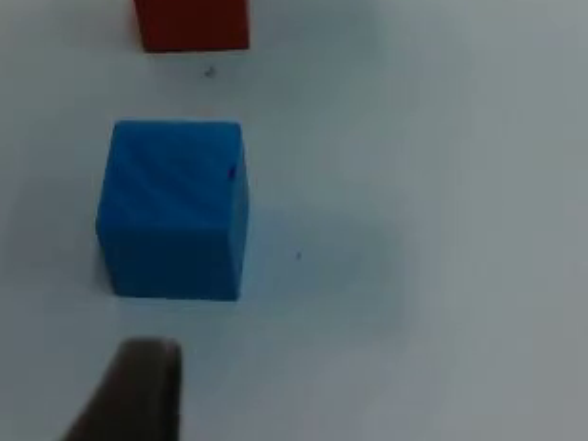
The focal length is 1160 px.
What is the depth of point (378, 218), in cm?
46.7
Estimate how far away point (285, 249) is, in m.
0.461
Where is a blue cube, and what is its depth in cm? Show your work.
Pixel: (174, 197)
Edge pixels: (170, 296), (173, 122)
Size in the image = sqrt((173 - 170)**2 + (296 - 122)**2) = 174 px
Physical size ~ 6.7 cm
Distance = focal length * physical size / size in the image = 1160 * 6.7 / 174 = 44.7 cm
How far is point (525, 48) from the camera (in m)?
0.523
